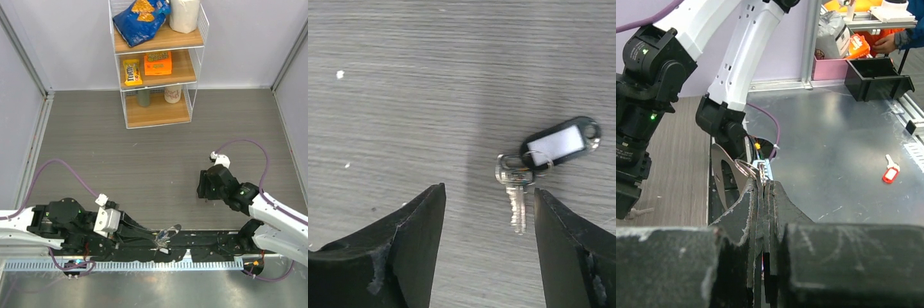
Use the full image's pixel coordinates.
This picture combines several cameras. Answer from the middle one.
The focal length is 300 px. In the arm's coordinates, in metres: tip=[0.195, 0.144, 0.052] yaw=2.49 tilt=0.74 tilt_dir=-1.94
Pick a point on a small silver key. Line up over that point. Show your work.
Small silver key: at (515, 192)
Spot straight below the gripper: (504, 178)
Gap right in the image ~ 0.007 m
Gap up in the image ~ -0.009 m
Image right, in the arm's axes = (cos(yaw), sin(yaw)) = (cos(2.49), sin(2.49)) = (-0.795, 0.606)
Image up, in the arm's axes = (-sin(yaw), cos(yaw)) = (-0.606, -0.795)
Move = gap right * image right + gap up * image up = 0.007 * (-0.795, 0.606) + (-0.009) * (-0.606, -0.795) = (0.000, 0.011) m
Goal = tip + move = (0.195, 0.144) + (0.000, 0.011) = (0.195, 0.155) m
Length of the move = sqrt(0.000**2 + 0.011**2) = 0.011 m
Lined up before moving (within 0.02 m)? 0.011 < 0.02, so yes
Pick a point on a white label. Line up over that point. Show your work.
White label: at (561, 141)
Spot straight below the gripper: (504, 178)
Gap right in the image ~ 0.033 m
Gap up in the image ~ 0.024 m
Image right, in the arm's axes = (cos(yaw), sin(yaw)) = (cos(2.49), sin(2.49)) = (-0.795, 0.606)
Image up, in the arm's axes = (-sin(yaw), cos(yaw)) = (-0.606, -0.795)
Move = gap right * image right + gap up * image up = 0.033 * (-0.795, 0.606) + 0.024 * (-0.606, -0.795) = (-0.041, 0.001) m
Goal = tip + move = (0.195, 0.144) + (-0.041, 0.001) = (0.154, 0.145) m
Length of the move = sqrt((-0.041)**2 + 0.001**2) = 0.041 m
Lined up before moving (within 0.02 m)? 0.041 >= 0.02, so no
